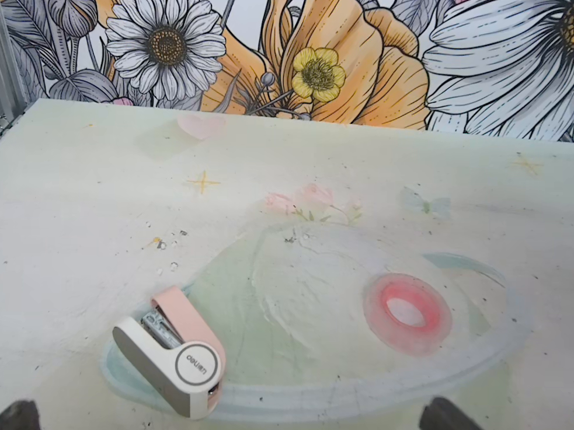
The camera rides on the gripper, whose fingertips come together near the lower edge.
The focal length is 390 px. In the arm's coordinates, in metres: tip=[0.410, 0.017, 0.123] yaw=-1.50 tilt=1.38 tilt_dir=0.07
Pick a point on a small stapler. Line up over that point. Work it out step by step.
Small stapler: at (173, 348)
Going straight down, the gripper lands: below the picture
Offset right in the picture ≈ -0.024 m
Offset up in the picture ≈ 0.075 m
Picture right, in the arm's axes = (cos(yaw), sin(yaw)) = (cos(-1.50), sin(-1.50)) = (0.071, -0.997)
Picture up, in the arm's axes = (-sin(yaw), cos(yaw)) = (0.997, 0.071)
Move = offset right × picture right + offset up × picture up = -0.024 × (0.071, -0.997) + 0.075 × (0.997, 0.071) = (0.073, 0.029) m
Target = tip + move = (0.410, 0.017) + (0.073, 0.029) = (0.483, 0.046) m
Distance to move = √(0.073² + 0.029²) = 0.079 m
Lined up to begin with (within 0.02 m)? 0.079 ≥ 0.02, so no
